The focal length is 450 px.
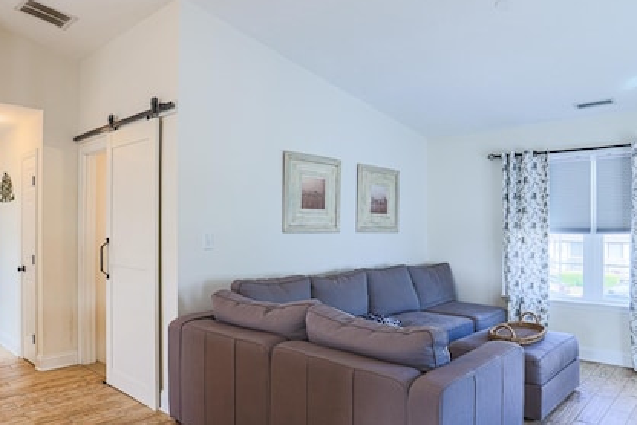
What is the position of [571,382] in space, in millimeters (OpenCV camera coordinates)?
(2005, 1352, 3310)

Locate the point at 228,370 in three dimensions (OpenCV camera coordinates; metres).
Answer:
(-0.50, 0.91, 2.65)

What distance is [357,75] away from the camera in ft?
13.5

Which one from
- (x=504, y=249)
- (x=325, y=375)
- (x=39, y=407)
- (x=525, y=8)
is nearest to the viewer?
(x=325, y=375)

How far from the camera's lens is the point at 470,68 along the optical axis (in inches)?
143

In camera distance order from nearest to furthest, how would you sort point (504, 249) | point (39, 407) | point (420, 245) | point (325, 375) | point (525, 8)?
point (325, 375)
point (525, 8)
point (39, 407)
point (504, 249)
point (420, 245)

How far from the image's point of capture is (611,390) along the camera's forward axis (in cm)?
343

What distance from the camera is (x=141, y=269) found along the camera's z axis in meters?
3.55

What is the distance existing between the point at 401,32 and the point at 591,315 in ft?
10.9

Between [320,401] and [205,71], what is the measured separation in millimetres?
2436

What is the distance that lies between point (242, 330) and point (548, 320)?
3399 mm

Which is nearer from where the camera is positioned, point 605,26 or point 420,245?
point 605,26

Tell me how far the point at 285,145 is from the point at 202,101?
2.66 feet

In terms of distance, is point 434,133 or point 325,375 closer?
point 325,375

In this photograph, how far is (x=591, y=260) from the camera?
13.9 ft

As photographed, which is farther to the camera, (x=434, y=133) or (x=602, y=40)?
(x=434, y=133)

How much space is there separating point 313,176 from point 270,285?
47.2 inches

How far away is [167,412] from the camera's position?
3317 millimetres

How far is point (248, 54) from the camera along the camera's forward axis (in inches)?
145

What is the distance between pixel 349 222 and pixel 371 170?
25.1 inches

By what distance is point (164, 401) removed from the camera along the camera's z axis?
10.9ft

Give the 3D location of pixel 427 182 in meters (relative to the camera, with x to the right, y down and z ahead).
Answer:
(1.42, -0.38, 5.65)

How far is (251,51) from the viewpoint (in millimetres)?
3697
